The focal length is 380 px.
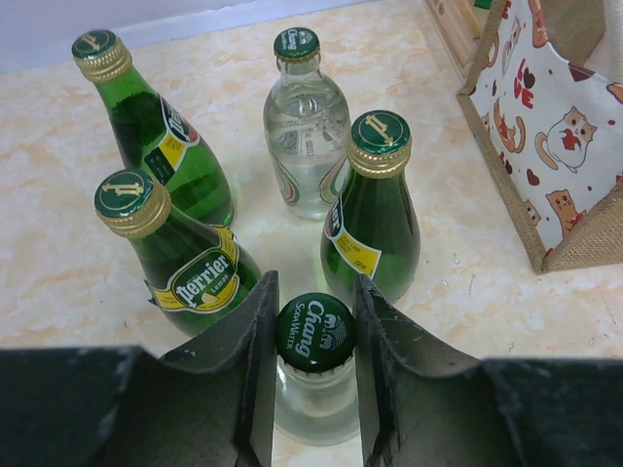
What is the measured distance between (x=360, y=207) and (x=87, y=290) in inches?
11.03

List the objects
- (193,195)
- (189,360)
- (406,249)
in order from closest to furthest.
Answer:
1. (189,360)
2. (406,249)
3. (193,195)

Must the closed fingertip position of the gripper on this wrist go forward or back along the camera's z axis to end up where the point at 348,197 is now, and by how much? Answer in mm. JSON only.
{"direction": "forward", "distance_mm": 49}

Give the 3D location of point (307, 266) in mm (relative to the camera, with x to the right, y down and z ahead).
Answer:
(-8, 28, 336)

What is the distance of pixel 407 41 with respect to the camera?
18.49 inches

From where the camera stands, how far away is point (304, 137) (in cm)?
26.1

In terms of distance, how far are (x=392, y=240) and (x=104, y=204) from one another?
0.142 metres

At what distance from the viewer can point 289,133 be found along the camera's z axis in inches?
10.29

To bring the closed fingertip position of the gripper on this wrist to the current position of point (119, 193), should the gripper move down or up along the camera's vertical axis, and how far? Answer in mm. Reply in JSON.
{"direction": "up", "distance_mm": 36}

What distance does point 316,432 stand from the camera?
0.162 metres

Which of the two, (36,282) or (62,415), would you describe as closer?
(62,415)

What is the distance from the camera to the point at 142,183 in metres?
0.158

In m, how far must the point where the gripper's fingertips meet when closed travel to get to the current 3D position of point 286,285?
0.183

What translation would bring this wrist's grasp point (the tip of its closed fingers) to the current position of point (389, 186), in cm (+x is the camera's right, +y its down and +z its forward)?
(3.4, -4.2, 3.1)

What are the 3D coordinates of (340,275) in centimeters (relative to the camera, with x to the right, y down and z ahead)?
(1.5, 2.7, 24.4)

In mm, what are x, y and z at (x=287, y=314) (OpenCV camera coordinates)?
(-10, 27, 127)

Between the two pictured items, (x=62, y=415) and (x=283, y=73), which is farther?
(x=283, y=73)

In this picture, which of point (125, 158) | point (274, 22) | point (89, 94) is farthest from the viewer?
point (274, 22)

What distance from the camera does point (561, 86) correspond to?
239mm

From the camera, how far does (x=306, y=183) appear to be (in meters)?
0.296

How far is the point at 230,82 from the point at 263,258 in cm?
24.3

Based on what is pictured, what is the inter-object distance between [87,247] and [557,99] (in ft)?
1.342

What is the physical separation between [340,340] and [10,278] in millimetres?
376

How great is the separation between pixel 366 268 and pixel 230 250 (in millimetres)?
81

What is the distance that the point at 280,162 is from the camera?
28.6cm

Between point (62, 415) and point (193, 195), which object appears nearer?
point (62, 415)

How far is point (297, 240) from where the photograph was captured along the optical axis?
1.144 feet
